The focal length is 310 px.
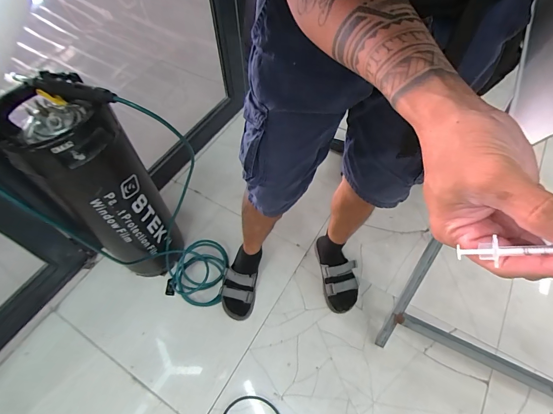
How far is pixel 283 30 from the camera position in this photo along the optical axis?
15.81 inches

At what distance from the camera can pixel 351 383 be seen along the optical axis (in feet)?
2.819

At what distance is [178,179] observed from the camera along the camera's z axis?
1.281 metres

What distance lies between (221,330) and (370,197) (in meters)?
0.610

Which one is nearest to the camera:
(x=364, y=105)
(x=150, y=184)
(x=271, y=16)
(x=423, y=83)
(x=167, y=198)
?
(x=423, y=83)

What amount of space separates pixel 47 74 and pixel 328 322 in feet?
3.033

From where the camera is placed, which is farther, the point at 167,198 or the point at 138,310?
the point at 167,198

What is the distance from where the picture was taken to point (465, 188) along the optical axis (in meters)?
0.184

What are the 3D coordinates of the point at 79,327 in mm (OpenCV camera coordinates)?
(-603, 367, 934)

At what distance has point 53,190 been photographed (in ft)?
2.205

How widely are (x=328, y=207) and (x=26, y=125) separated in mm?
904

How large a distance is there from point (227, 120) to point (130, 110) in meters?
0.412

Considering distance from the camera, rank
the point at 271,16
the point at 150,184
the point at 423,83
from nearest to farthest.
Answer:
1. the point at 423,83
2. the point at 271,16
3. the point at 150,184

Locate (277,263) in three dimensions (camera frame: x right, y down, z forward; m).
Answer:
(0.004, 0.189, 1.043)

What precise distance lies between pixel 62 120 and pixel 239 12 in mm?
845

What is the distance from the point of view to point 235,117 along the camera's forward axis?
1382 mm

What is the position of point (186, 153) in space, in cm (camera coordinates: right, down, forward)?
(-39.2, -23.0, 135.7)

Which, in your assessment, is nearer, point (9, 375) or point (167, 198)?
point (9, 375)

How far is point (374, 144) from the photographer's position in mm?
547

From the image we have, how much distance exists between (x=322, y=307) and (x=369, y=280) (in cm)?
17.9

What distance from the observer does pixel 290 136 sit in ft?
1.673

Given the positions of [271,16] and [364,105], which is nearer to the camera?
[271,16]

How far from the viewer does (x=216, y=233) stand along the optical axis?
41.53 inches
